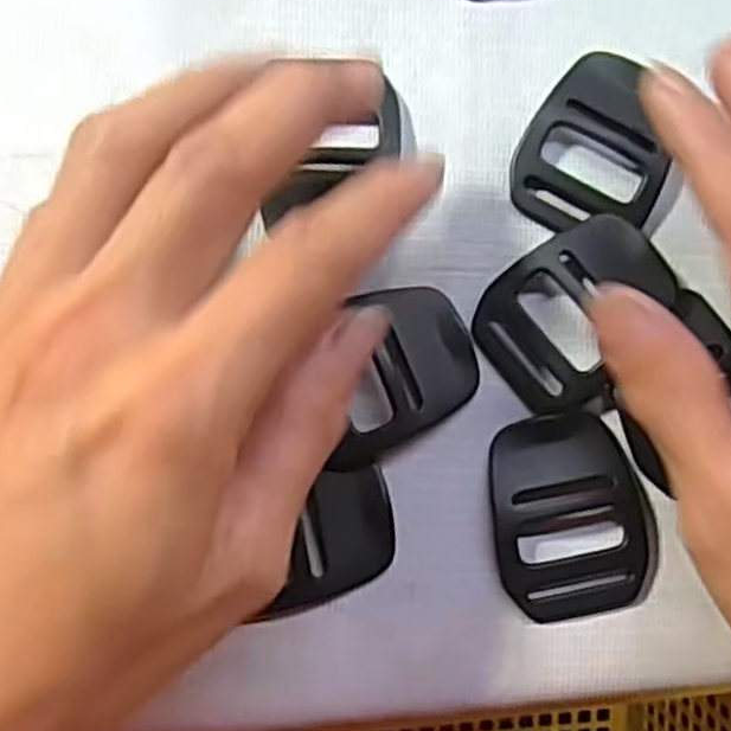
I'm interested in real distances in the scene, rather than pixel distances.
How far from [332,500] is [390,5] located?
12.4cm

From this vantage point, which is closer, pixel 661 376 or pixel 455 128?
pixel 661 376

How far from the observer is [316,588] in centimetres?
21.1

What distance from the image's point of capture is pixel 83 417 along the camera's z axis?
0.503 ft

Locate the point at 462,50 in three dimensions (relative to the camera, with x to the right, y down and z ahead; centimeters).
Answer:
(2.5, -7.9, 23.3)

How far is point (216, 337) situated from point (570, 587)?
10.9cm

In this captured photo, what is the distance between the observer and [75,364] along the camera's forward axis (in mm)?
156

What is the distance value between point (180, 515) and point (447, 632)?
8.3cm

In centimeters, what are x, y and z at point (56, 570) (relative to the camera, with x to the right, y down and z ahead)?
(-4.9, 3.3, 15.2)

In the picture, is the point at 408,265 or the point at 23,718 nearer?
the point at 23,718

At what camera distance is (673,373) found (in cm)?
18.5

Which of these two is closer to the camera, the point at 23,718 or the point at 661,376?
the point at 23,718

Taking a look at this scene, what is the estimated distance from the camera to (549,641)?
212 mm

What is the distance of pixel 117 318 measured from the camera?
6.32 inches

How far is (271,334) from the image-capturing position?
163mm

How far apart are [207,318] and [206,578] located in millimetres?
46

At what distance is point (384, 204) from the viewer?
7.21 inches

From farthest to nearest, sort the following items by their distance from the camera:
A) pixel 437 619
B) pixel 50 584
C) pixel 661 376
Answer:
pixel 437 619 > pixel 661 376 > pixel 50 584

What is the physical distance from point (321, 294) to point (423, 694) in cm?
10.2

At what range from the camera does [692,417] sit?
18.4 centimetres

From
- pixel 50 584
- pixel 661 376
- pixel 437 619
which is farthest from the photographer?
pixel 437 619

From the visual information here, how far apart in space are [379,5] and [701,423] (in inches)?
5.20

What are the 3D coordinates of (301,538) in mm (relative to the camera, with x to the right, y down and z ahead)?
(-14, 40, 212)
